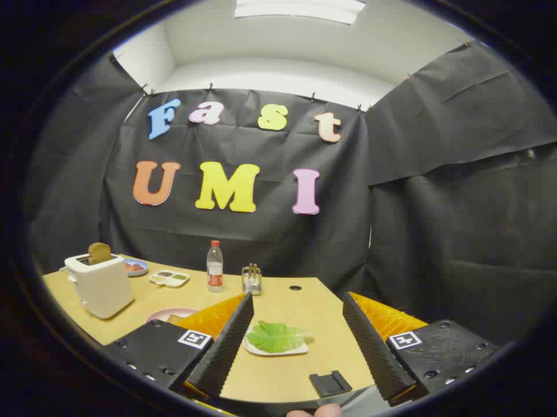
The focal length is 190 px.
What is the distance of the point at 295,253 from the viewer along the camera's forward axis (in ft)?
3.555

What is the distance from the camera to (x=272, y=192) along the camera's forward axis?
1.092 metres

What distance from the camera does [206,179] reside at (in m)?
1.027

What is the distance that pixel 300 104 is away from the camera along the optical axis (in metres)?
1.168

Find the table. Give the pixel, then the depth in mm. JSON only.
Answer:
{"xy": [301, 307], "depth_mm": 544}

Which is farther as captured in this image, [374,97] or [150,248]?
[374,97]

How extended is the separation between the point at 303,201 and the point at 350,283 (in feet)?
2.266

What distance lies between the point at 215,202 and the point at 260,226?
0.984 feet

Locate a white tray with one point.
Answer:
[253, 348]

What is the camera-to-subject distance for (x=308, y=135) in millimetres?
1151

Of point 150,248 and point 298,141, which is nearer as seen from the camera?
point 150,248

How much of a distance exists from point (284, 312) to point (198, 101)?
1491mm

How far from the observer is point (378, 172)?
104.9 centimetres

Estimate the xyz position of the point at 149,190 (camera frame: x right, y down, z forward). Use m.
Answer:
(-0.799, -0.125, 0.936)

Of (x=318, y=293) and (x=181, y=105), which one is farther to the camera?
(x=181, y=105)

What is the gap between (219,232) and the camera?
1.007 m

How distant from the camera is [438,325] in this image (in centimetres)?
4.8

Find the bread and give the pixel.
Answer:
(99, 253)

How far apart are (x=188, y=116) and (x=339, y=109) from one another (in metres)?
1.113

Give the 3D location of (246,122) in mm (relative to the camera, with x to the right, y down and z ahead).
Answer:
(-226, -639, 1087)
